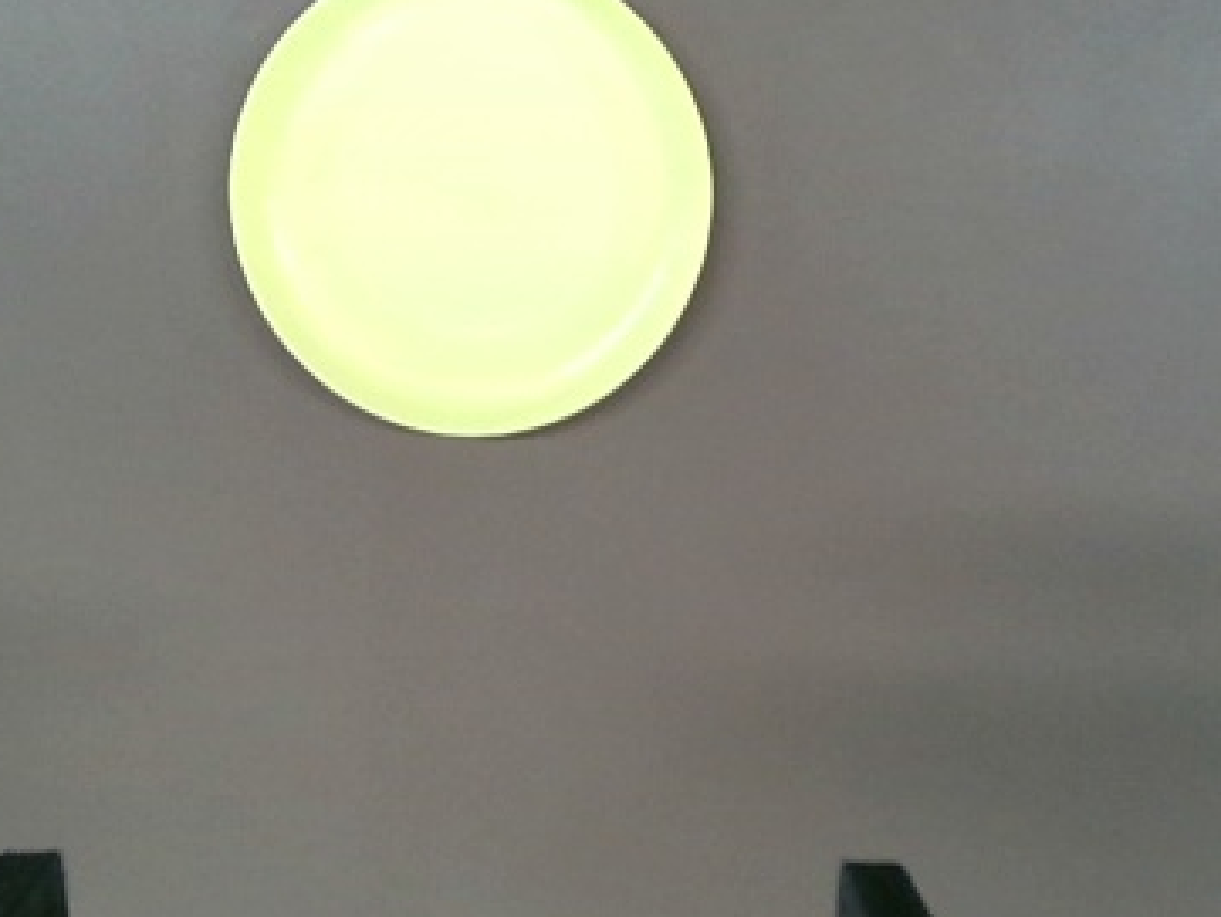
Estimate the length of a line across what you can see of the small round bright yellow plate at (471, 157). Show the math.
Actual span ≈ 18.6 cm
Opposite edges: (231, 191), (711, 191)
Apparent span = 711 - 231 = 480 px
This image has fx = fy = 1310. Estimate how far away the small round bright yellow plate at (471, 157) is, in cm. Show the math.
Distance from the camera = focal length · actual span / apparent span = 1310 · 18.6 / 480 = 50.8 cm
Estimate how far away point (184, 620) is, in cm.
55.3
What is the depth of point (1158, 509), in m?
0.532
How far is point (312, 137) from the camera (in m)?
0.509
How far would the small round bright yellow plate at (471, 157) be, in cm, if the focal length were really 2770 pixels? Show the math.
Distance from the camera = focal length · actual span / apparent span = 2770 · 18.6 / 480 = 107.3 cm
